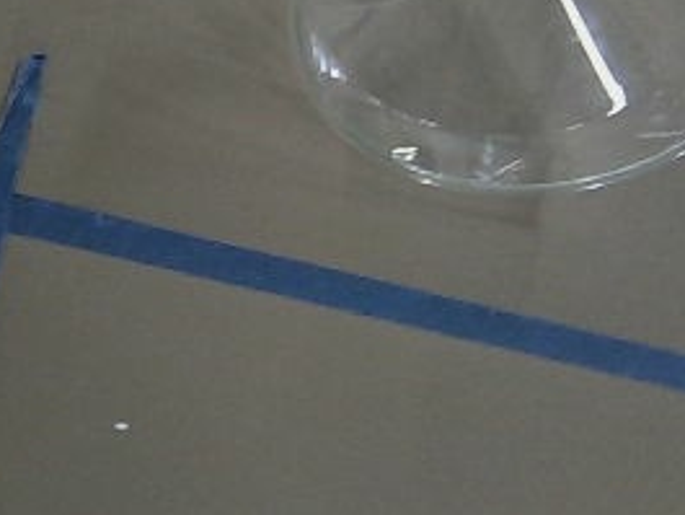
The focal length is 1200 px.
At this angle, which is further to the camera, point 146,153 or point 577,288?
point 577,288

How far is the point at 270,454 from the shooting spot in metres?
0.287

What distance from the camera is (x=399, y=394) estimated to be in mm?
300

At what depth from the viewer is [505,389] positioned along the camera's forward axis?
310 mm

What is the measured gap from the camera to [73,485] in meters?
0.271

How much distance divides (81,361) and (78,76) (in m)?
0.068

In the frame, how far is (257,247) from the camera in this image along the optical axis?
29.2 cm

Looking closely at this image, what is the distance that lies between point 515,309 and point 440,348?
0.075ft

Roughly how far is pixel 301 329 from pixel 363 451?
32 millimetres

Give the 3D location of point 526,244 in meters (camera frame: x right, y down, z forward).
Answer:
(0.046, -0.004, 0.317)

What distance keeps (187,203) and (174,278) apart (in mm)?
18

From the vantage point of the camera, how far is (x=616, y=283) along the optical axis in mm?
324

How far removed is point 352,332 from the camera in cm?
29.8

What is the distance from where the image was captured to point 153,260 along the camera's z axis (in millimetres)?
283

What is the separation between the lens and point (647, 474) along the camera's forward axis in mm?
320

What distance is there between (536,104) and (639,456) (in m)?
0.093

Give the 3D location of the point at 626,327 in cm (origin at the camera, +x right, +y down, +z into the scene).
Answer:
(7.2, 1.7, 32.3)

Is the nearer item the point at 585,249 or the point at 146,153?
the point at 146,153

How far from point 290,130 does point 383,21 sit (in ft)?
0.131

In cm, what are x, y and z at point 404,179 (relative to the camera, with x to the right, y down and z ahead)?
(1.6, -2.0, 30.9)
